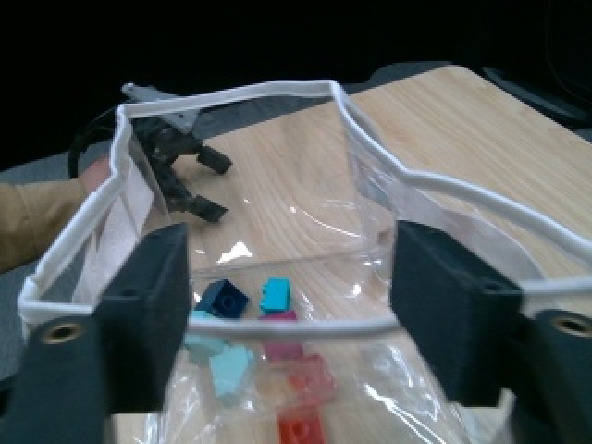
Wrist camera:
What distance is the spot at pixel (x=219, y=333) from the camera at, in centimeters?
Roughly 13.8cm.
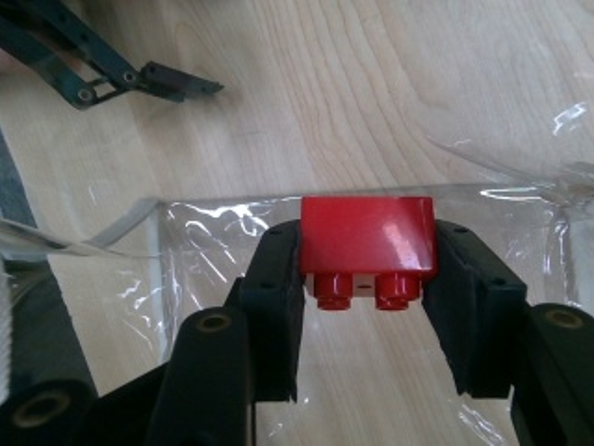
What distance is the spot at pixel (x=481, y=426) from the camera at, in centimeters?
Roughly 22.0cm.
